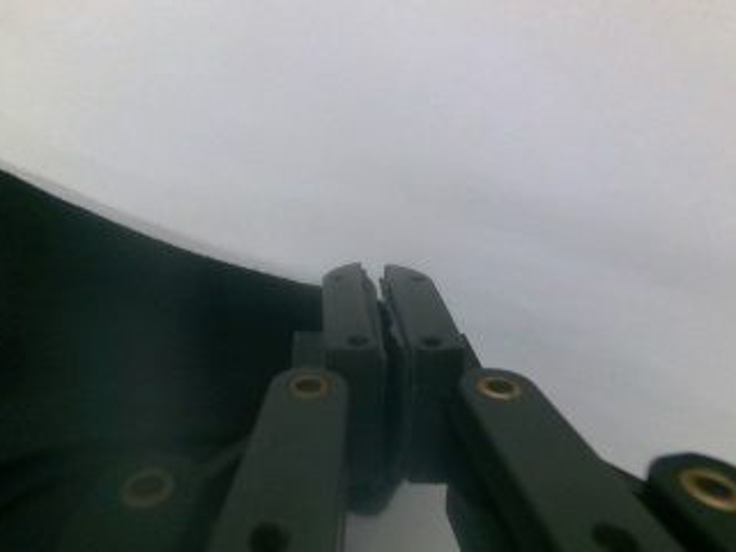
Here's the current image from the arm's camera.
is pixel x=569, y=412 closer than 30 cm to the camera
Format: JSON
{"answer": true}
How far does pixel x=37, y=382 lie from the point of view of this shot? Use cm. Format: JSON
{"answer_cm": 14.6}
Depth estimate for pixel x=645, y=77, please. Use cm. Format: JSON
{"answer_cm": 22.3}
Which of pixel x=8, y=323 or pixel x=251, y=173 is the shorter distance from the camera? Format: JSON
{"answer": "pixel x=8, y=323"}
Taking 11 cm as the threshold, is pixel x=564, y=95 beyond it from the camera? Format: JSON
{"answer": true}
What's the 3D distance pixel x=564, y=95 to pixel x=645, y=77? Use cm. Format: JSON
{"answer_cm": 3.7}
